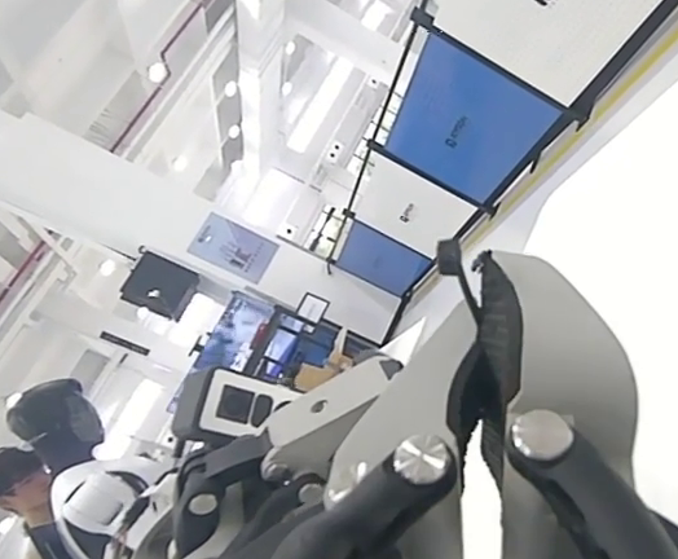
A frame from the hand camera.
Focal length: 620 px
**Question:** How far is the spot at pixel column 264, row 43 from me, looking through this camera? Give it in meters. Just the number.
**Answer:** 7.14

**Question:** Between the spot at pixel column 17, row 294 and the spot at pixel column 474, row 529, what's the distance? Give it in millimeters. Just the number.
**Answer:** 7391

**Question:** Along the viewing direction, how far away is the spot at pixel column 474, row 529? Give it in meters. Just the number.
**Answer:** 0.47

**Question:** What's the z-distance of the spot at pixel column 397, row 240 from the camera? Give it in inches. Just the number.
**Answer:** 196

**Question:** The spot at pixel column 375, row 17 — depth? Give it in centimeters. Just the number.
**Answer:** 707

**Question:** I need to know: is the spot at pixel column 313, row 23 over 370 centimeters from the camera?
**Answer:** yes

